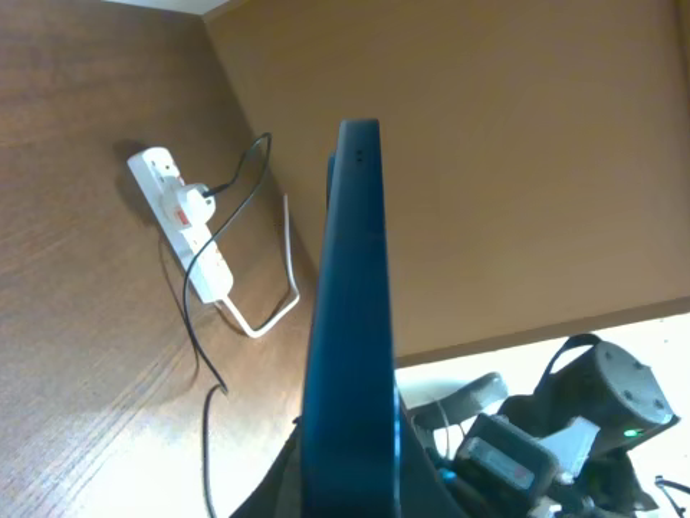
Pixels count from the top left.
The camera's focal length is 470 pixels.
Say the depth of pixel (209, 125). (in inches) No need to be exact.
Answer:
Looks like 31 inches.
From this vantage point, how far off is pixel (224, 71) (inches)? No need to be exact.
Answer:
Roughly 36 inches.
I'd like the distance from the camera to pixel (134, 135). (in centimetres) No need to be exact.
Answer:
Around 59 centimetres.
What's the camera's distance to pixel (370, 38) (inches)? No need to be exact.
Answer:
I'd estimate 33 inches.
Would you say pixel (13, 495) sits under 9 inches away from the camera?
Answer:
Nope
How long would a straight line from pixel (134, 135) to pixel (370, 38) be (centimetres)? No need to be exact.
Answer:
It's about 47 centimetres.
